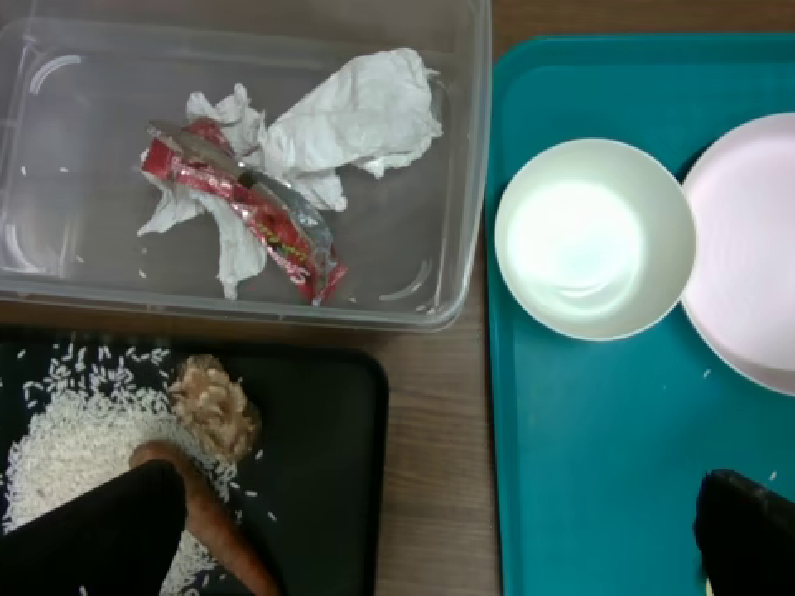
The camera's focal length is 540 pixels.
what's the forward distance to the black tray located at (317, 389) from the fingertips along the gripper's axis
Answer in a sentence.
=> Looking down the gripper's axis, the fingertips are behind the black tray located at (317, 389) by 8.4 inches.
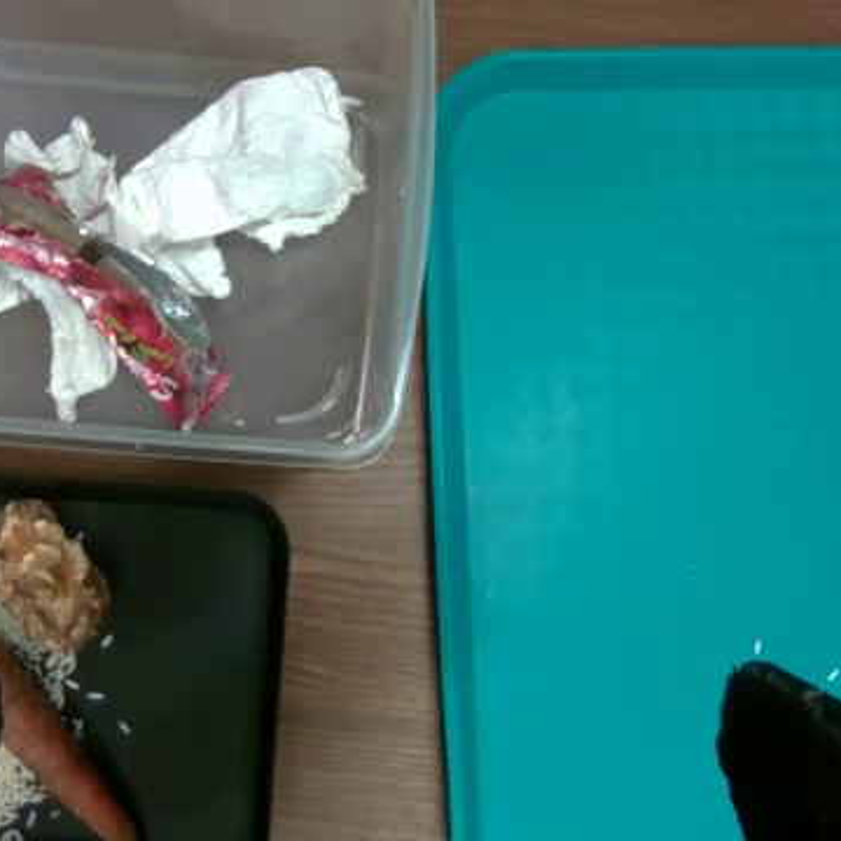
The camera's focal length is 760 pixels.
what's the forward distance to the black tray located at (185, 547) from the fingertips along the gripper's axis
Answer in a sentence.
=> Looking down the gripper's axis, the fingertips are behind the black tray located at (185, 547) by 8.4 inches.
